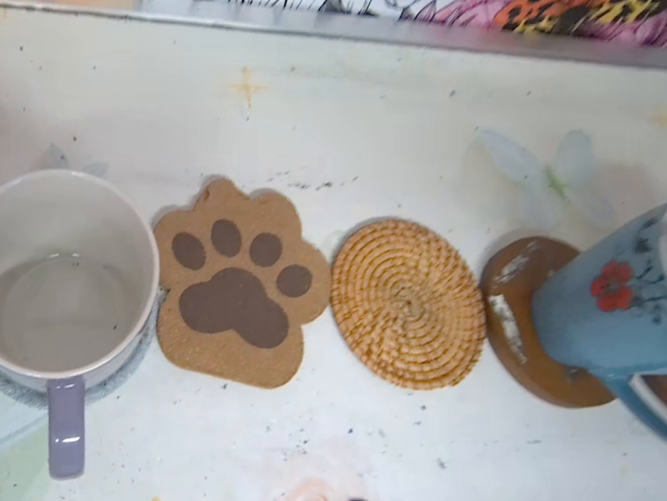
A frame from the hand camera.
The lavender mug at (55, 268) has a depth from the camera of 28.0 cm.
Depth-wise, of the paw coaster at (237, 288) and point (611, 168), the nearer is the paw coaster at (237, 288).
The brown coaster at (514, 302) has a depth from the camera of 40.5 cm.
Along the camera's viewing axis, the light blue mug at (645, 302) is 31.9 cm out.
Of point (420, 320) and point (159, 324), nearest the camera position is point (159, 324).
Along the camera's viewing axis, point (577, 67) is 54.5 cm out.
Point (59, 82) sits 33.3 cm from the camera.
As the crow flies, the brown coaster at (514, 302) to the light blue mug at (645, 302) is 9.3 cm.
